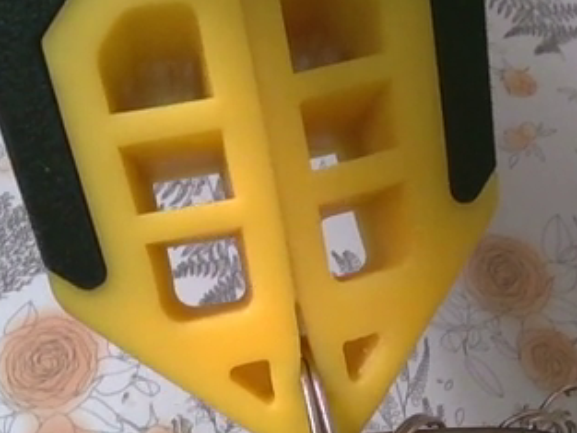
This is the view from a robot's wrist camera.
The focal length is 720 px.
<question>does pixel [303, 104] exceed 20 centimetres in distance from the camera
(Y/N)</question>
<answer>N</answer>
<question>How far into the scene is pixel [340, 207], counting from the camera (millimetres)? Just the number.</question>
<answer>87</answer>
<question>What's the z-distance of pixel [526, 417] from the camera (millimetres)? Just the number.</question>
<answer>273</answer>
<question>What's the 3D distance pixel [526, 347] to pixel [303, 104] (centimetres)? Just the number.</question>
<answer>25.1</answer>
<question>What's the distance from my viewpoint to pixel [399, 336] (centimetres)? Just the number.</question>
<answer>8.8</answer>
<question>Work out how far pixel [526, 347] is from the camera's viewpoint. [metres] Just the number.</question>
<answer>0.299</answer>
